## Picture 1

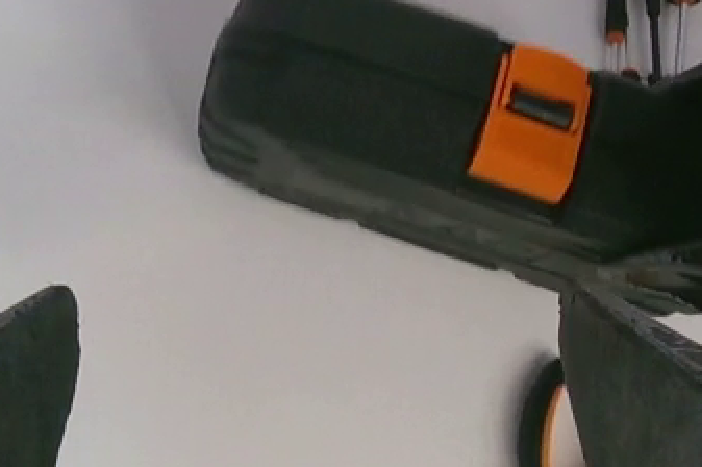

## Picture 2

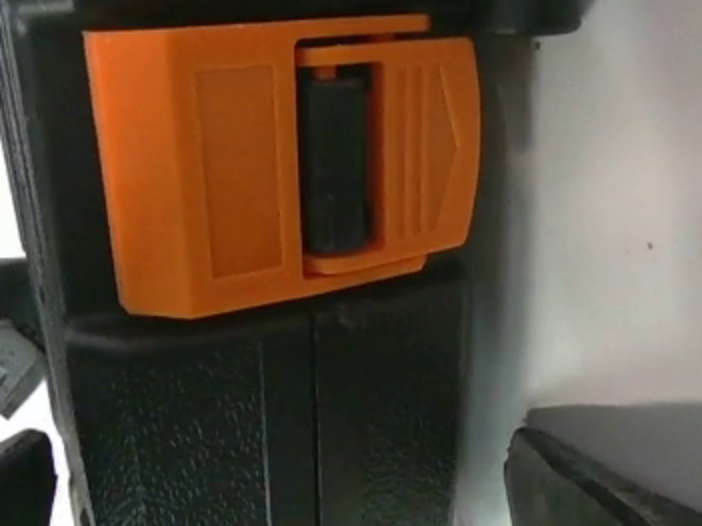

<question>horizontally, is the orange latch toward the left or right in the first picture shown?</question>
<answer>Right</answer>
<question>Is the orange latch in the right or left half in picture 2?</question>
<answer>Left</answer>
